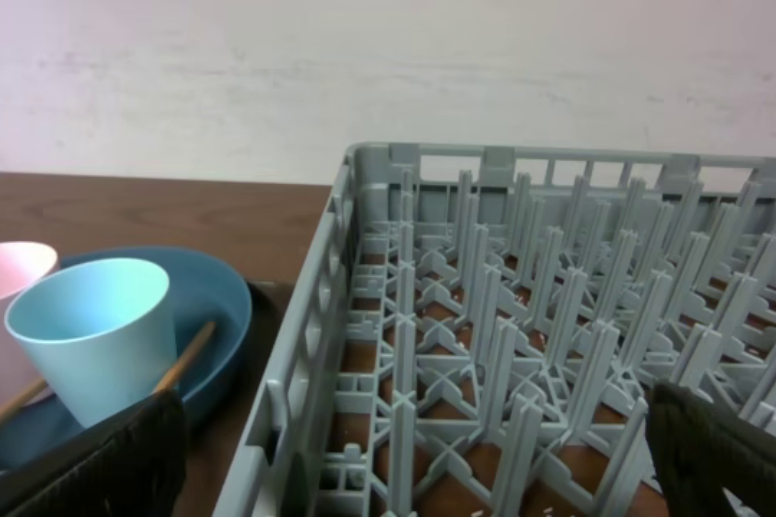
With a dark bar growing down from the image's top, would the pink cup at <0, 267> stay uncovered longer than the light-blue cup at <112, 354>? no
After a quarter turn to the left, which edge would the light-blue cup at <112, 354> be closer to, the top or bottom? bottom
